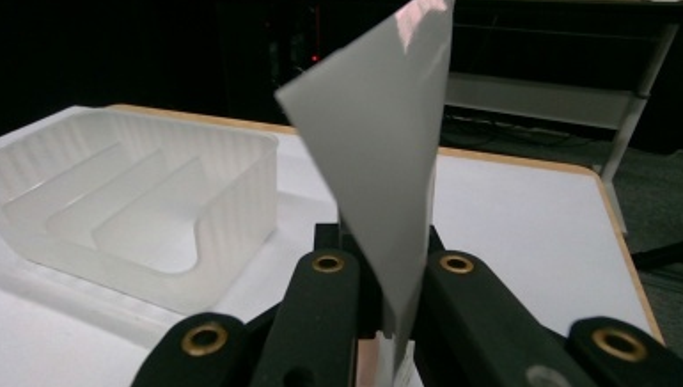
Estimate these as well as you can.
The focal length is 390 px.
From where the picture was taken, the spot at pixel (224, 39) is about 1.36 m away.
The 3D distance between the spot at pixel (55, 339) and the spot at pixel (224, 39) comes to 1.29 m.
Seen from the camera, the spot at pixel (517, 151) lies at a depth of 1.81 m.
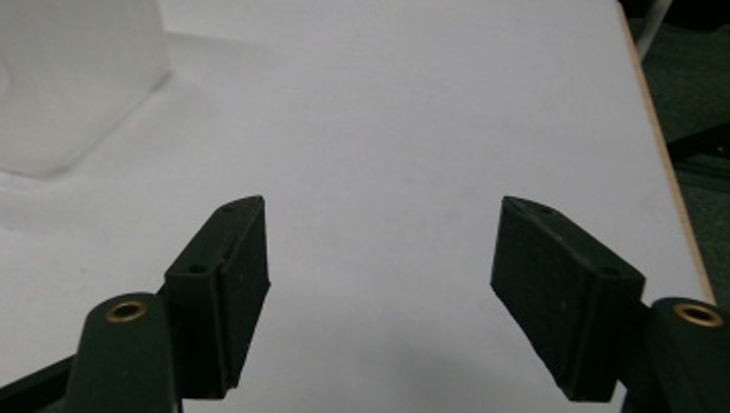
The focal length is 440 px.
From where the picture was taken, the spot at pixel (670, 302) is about 0.07 m away.
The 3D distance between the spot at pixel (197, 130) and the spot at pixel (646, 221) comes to 0.24 m.
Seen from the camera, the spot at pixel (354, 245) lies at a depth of 0.20 m.
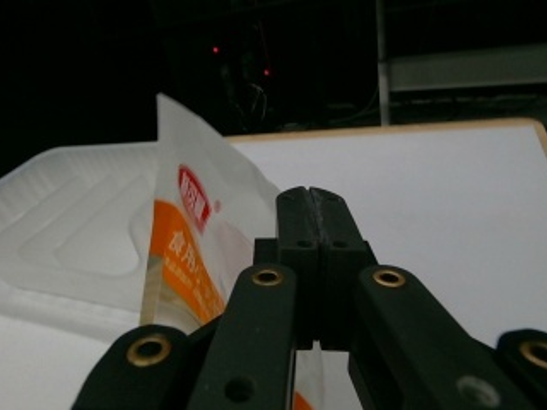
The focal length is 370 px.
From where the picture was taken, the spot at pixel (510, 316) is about 0.24 m away.
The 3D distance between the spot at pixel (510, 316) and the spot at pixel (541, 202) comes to 0.13 m.
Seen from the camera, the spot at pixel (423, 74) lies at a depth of 1.56 m.
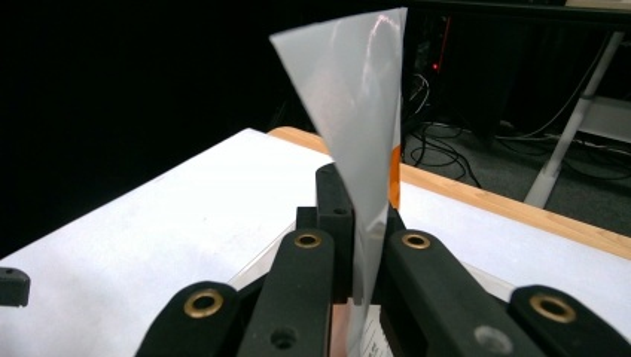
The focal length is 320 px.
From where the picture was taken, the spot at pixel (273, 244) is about 0.31 m away.
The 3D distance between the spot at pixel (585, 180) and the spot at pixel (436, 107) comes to 0.77 m.
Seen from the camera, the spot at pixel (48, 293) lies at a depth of 0.28 m.
